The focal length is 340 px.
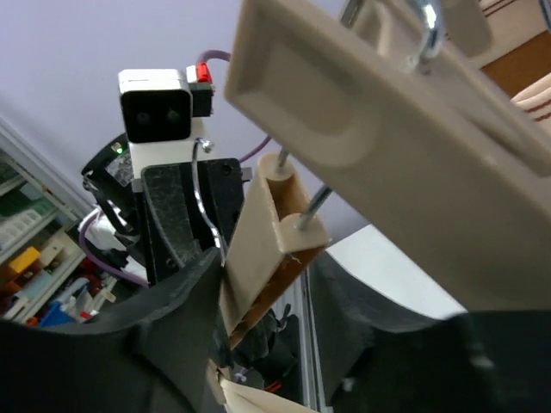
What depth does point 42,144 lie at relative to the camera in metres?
0.690

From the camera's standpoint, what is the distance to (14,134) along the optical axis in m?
0.671

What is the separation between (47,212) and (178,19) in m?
2.554

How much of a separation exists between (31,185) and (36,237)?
42.6cm

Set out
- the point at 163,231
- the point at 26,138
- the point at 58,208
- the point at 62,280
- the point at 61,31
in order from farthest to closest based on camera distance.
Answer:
the point at 58,208 > the point at 62,280 > the point at 26,138 > the point at 61,31 > the point at 163,231

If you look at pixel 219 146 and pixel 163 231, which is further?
pixel 219 146

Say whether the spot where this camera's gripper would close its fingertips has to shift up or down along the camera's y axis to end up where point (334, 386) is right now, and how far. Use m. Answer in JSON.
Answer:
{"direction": "down", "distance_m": 0.027}

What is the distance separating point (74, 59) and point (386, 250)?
0.670 meters

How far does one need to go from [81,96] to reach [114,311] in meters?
0.700

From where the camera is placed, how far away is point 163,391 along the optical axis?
0.240ft

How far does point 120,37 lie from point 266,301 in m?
0.641

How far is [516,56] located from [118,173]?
0.895 ft

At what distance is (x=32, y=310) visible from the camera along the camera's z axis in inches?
83.36

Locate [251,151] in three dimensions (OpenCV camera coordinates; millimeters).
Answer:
(-51, -116, 682)

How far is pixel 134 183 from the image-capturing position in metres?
0.218

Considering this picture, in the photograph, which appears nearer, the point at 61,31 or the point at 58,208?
the point at 61,31

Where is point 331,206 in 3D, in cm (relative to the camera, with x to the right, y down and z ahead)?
(12.0, -0.4, 74.7)

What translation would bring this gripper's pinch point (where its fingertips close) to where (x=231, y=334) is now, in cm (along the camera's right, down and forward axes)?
(-1.6, 3.8, 0.5)

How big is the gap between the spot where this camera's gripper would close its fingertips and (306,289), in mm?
554

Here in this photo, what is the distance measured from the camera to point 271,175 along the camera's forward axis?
9.3 cm

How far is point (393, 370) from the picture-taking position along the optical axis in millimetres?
52

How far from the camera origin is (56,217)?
264.6cm

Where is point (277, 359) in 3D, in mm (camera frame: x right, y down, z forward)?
(1, 234, 527)

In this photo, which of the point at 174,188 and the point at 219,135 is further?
the point at 219,135

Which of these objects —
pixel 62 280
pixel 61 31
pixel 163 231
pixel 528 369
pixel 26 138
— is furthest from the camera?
pixel 62 280

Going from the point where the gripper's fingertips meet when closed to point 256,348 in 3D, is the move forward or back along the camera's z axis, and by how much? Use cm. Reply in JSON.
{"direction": "forward", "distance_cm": 2.2}

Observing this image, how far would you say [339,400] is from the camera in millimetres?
82
